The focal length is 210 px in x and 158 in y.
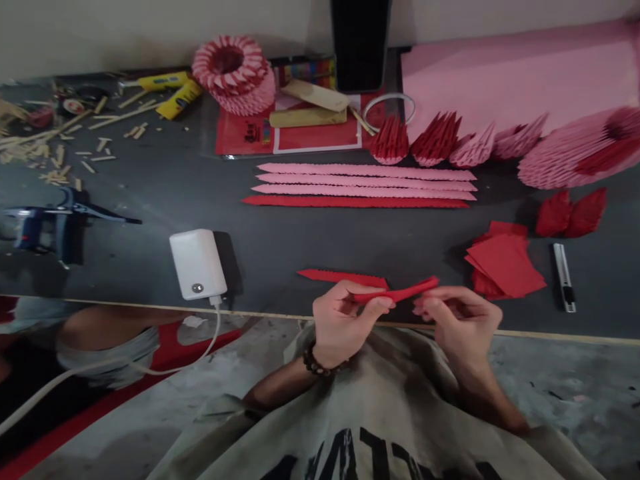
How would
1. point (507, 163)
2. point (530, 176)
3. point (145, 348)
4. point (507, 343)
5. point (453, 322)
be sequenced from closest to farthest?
point (453, 322) < point (530, 176) < point (507, 163) < point (145, 348) < point (507, 343)

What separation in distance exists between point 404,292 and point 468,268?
0.147 meters

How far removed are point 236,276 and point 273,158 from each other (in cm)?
28.3

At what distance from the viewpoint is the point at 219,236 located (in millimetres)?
396

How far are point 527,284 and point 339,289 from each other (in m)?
0.269

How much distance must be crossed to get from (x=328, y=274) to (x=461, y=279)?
20.6cm

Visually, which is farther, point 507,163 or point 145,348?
point 145,348

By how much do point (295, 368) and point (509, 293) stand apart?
330mm

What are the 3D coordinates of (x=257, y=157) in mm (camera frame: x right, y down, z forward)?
(-108, -192, 392)

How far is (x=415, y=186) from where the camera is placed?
1.061ft

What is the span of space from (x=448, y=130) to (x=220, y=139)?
1.235ft

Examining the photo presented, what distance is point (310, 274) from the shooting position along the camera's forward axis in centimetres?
34.4

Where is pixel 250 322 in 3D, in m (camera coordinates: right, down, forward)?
(-0.359, 0.578, 1.130)

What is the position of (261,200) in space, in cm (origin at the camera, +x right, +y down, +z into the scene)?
(-9.9, -9.0, 38.2)

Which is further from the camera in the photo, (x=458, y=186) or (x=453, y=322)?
(x=458, y=186)

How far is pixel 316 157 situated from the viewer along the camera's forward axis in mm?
367

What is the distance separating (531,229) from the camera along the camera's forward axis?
28.5 centimetres

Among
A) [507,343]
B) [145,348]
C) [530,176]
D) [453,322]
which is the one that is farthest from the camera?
[507,343]

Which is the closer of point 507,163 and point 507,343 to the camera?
point 507,163

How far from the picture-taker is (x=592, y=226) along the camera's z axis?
254 millimetres

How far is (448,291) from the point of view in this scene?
230 millimetres

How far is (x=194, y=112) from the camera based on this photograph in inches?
16.88

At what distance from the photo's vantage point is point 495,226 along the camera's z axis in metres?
0.298
